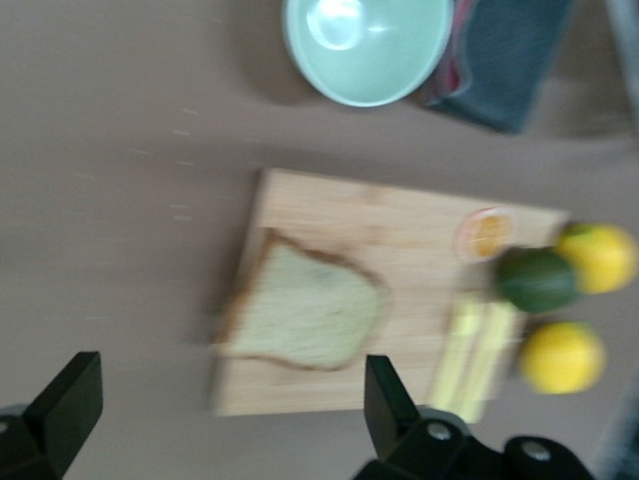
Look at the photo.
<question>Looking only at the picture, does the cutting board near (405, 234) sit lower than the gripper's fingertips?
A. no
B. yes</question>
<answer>A</answer>
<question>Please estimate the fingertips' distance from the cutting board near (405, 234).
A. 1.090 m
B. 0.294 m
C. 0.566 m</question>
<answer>B</answer>
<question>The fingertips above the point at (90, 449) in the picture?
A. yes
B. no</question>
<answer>A</answer>
